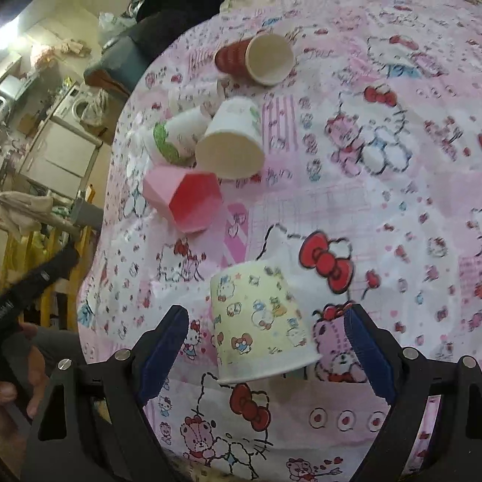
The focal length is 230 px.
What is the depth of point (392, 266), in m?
0.156
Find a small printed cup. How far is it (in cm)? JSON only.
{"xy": [228, 151], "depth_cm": 20.6}
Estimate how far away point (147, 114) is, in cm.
37.8
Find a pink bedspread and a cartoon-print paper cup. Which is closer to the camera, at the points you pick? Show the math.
Pink bedspread: pixel (416, 129), depth ~ 17.8 cm
Cartoon-print paper cup: pixel (263, 337), depth ~ 11.8 cm
Compare the depths: 11.8 < 17.8
Closer to the camera: cartoon-print paper cup
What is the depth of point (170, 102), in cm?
25.5
